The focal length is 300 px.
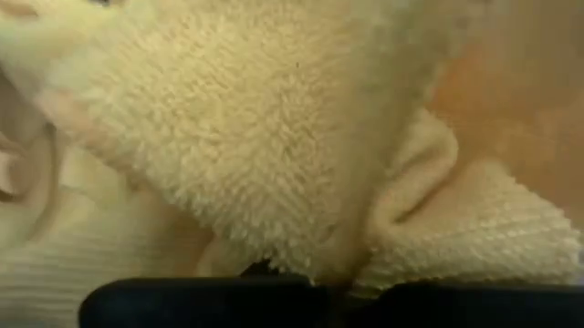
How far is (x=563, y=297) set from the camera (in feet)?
0.121

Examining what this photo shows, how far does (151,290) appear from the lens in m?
0.035

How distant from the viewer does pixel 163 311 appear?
0.036 meters

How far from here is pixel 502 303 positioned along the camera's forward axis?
37mm

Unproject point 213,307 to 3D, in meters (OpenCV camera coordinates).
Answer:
(-0.010, 0.017, 0.036)

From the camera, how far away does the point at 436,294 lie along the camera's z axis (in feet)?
0.127

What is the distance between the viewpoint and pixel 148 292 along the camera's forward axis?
0.035 meters

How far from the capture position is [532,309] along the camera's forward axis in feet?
0.122

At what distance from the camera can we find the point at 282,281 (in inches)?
1.43

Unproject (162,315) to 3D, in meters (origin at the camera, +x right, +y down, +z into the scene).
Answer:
(-0.016, 0.019, 0.036)

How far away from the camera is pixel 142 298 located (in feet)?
0.116
